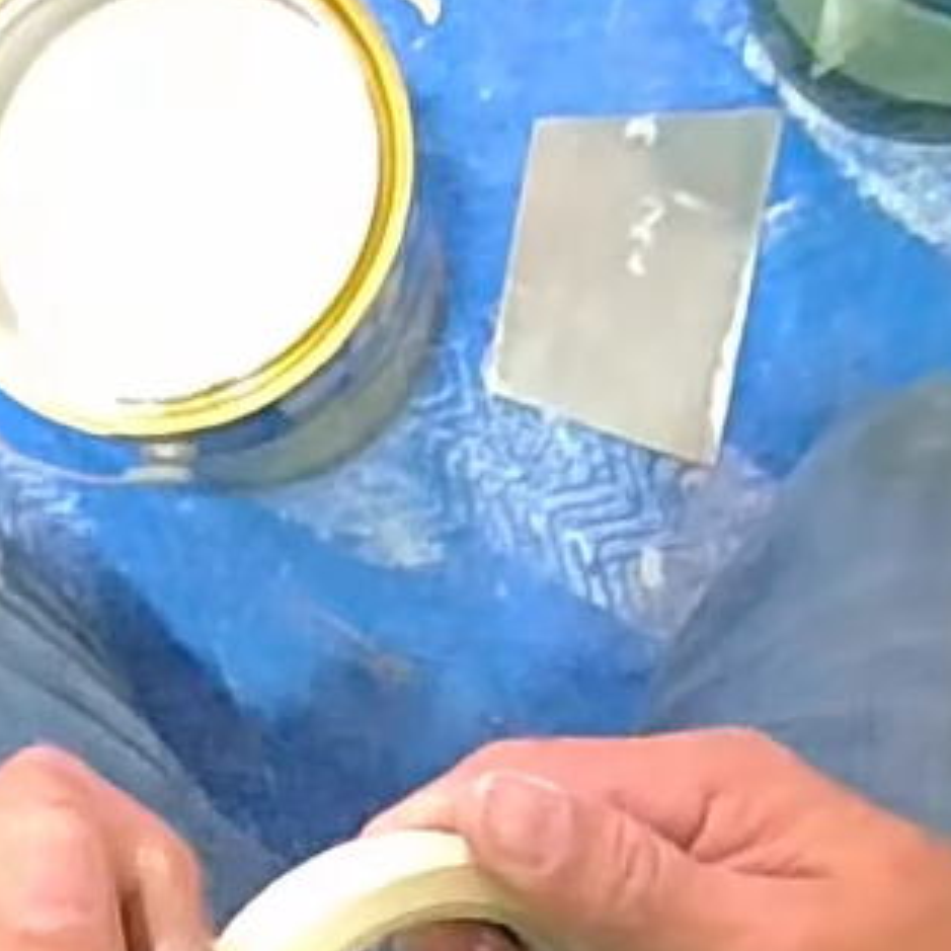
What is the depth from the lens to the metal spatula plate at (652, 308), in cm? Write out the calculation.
Edge pixels: (747, 107), (680, 462)
Actual size across the line of sight: about 15.1 cm
Apparent size = sqrt((747 - 680)^2 + (462 - 107)^2) = 361 px
Focal length: about 1680 px
Distance = focal length * actual size / apparent size = 1680 * 15.1 / 361 = 70.3 cm
